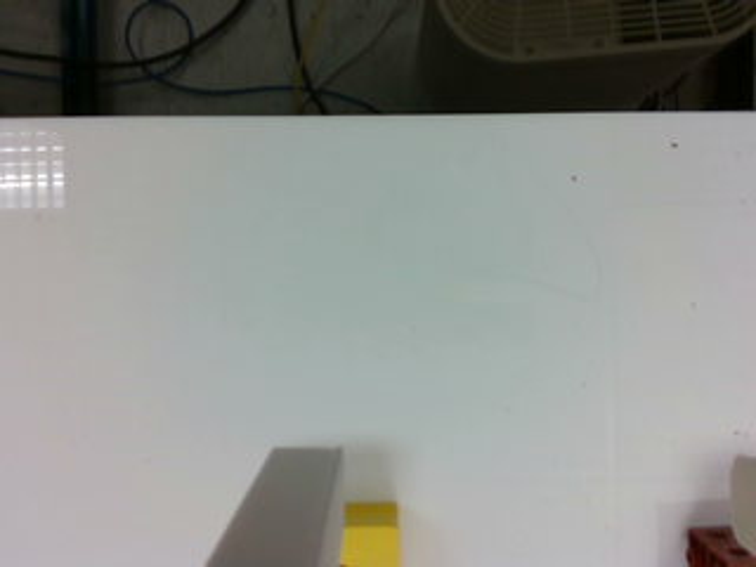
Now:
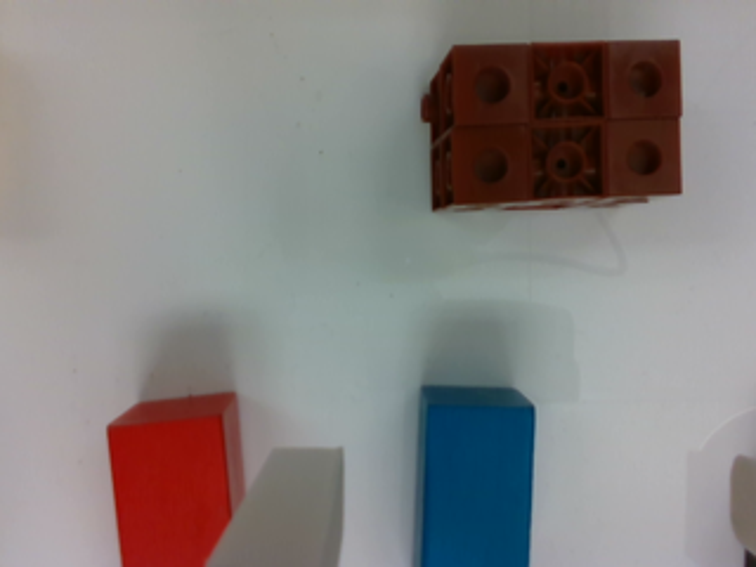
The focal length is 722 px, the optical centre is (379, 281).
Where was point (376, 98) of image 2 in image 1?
[654, 539]
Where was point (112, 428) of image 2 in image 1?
out of view
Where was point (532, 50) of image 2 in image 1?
out of view
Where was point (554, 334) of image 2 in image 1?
out of view
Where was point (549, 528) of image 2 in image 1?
out of view
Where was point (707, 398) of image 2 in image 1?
out of view
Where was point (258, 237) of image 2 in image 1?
out of view
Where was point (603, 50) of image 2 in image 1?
out of view
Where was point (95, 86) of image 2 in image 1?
[480, 536]
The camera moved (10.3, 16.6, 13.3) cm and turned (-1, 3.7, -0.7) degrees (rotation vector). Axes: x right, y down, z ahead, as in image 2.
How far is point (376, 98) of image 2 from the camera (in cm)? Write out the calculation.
Match in image 1: (654, 539)
Lens distortion: small
With the camera's turn undone = (654, 539) rotated by (1, -3.7, 0.7) degrees = (597, 522)
Shift in y = 522 - 98 = 424 px
Pixels from centre = 522 - 281 = 241 px
Depth = (focal length · move down - pixels from centre · move ahead) / shift = (722 · 16.6 - 241 · 13.3) / 424 = (11985.2 - 3205.3) / 424 = 8779.9 / 424 = 20.7 cm
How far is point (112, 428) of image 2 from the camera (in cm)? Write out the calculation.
Match in image 1: out of view, so can't triangulate
Depth by eye ≈ 18.1 cm
